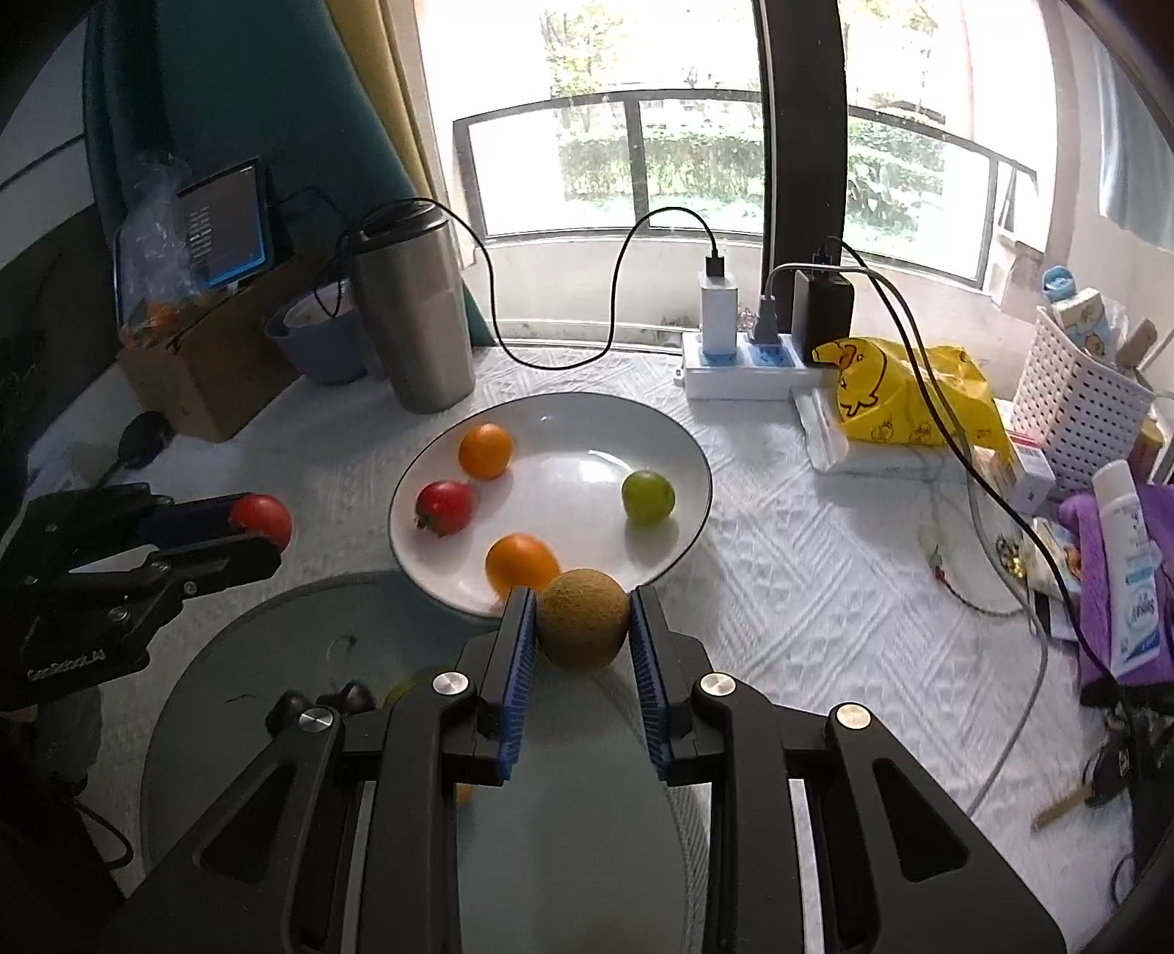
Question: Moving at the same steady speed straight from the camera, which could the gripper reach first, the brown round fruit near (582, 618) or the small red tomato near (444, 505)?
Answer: the brown round fruit

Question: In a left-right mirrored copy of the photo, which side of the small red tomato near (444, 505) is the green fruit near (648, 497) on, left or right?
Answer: left

